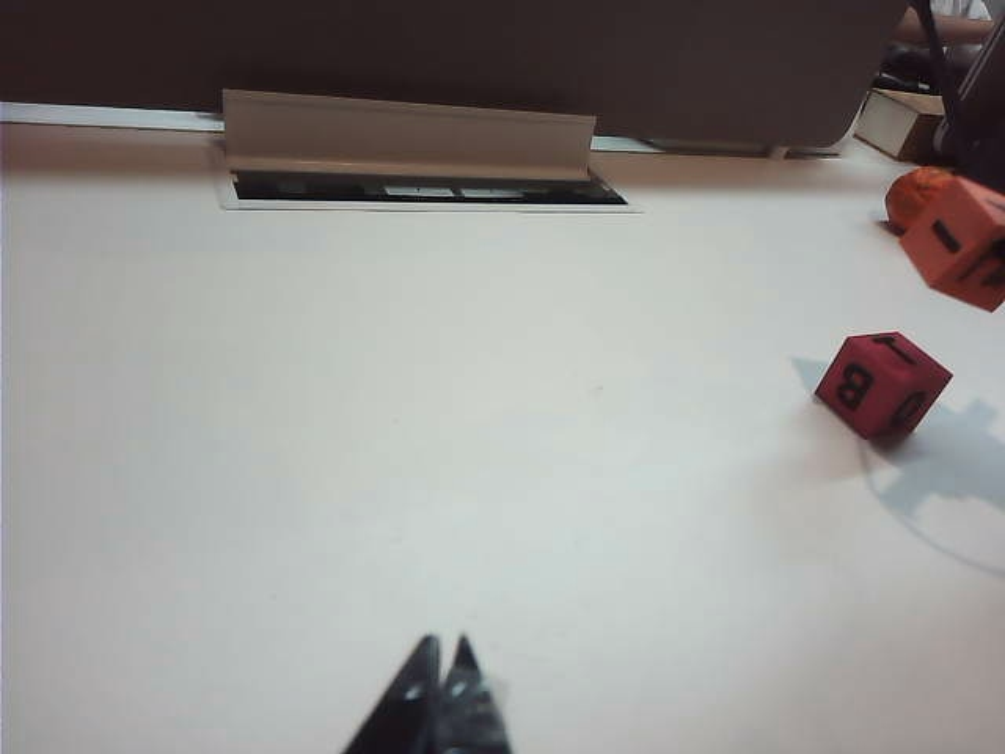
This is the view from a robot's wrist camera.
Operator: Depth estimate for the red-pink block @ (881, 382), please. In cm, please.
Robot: 46
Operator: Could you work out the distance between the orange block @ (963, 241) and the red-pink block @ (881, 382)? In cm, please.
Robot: 10
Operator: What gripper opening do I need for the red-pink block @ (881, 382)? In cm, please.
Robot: 7
